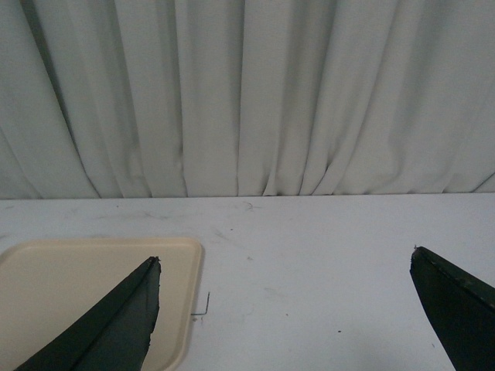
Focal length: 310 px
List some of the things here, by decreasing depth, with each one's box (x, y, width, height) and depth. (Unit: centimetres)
white curtain: [0, 0, 495, 199]; 49.2 cm
beige plastic tray: [0, 238, 203, 133]; 43.1 cm

